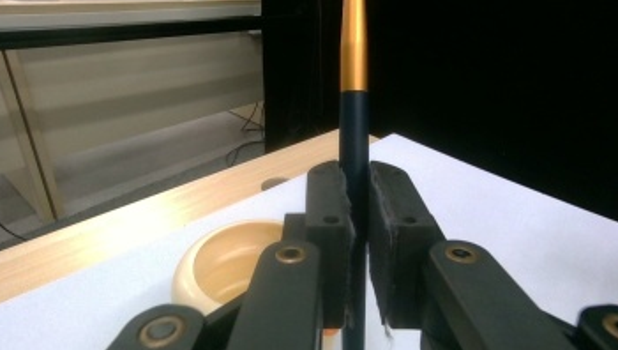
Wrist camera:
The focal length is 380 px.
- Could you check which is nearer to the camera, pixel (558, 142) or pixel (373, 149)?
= pixel (373, 149)
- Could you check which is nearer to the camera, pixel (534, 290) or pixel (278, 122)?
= pixel (534, 290)
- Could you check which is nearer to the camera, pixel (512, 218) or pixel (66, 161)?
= pixel (512, 218)
